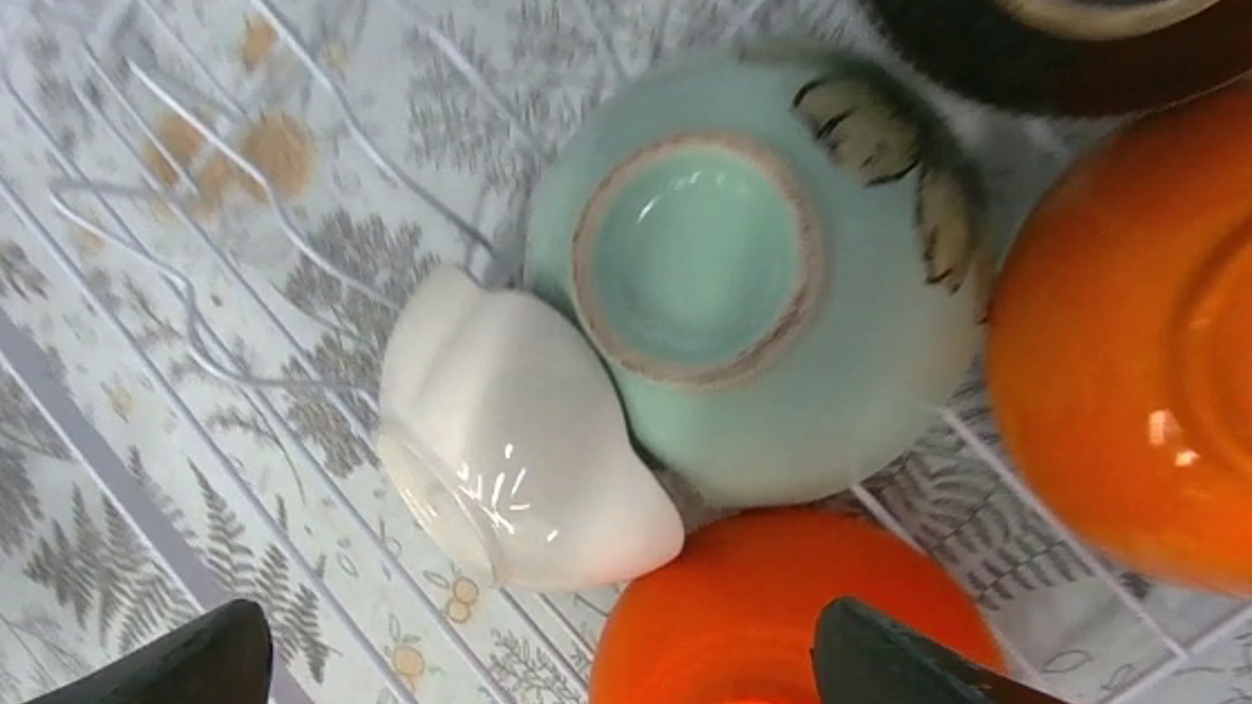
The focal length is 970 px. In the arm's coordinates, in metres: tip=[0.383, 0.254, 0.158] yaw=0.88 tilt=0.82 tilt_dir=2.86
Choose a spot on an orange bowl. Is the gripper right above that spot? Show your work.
Orange bowl: at (1237, 349)
Where the gripper would land: (710, 512)
Offset right in the picture: about 0.104 m
Offset up in the picture: about 0.041 m
Picture right, in the arm's axes = (cos(yaw), sin(yaw)) = (cos(0.88), sin(0.88)) = (0.637, 0.771)
Picture up, in the arm's axes = (-sin(yaw), cos(yaw)) = (-0.771, 0.637)
Move = offset right * picture right + offset up * picture up = 0.104 * (0.637, 0.771) + 0.041 * (-0.771, 0.637) = (0.035, 0.106) m
Goal = tip + move = (0.383, 0.254) + (0.035, 0.106) = (0.418, 0.360) m
Length of the move = sqrt(0.035^2 + 0.106^2) = 0.112 m
Lined up (within 0.02 m)? 0.112 >= 0.02, so no
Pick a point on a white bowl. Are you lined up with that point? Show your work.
White bowl: at (533, 495)
Where the gripper would land: (710, 512)
Offset right in the picture: about -0.033 m
Offset up in the picture: about 0.007 m
Picture right, in the arm's axes = (cos(yaw), sin(yaw)) = (cos(0.88), sin(0.88)) = (0.637, 0.771)
Picture up, in the arm's axes = (-sin(yaw), cos(yaw)) = (-0.771, 0.637)
Move = offset right * picture right + offset up * picture up = -0.033 * (0.637, 0.771) + 0.007 * (-0.771, 0.637) = (-0.026, -0.021) m
Goal = tip + move = (0.383, 0.254) + (-0.026, -0.021) = (0.357, 0.233) m
Length of the move = sqrt((-0.026)^2 + (-0.021)^2) = 0.033 m
Lined up (within 0.02 m)? 0.033 >= 0.02, so no
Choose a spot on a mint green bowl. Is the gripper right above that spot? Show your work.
Mint green bowl: at (756, 251)
Where the gripper would land: (710, 512)
Offset right in the picture: about 0.019 m
Offset up in the picture: about 0.060 m
Picture right, in the arm's axes = (cos(yaw), sin(yaw)) = (cos(0.88), sin(0.88)) = (0.637, 0.771)
Picture up, in the arm's axes = (-sin(yaw), cos(yaw)) = (-0.771, 0.637)
Move = offset right * picture right + offset up * picture up = 0.019 * (0.637, 0.771) + 0.060 * (-0.771, 0.637) = (-0.034, 0.053) m
Goal = tip + move = (0.383, 0.254) + (-0.034, 0.053) = (0.349, 0.307) m
Length of the move = sqrt((-0.034)^2 + 0.053^2) = 0.063 m
Lined up (within 0.02 m)? 0.063 >= 0.02, so no
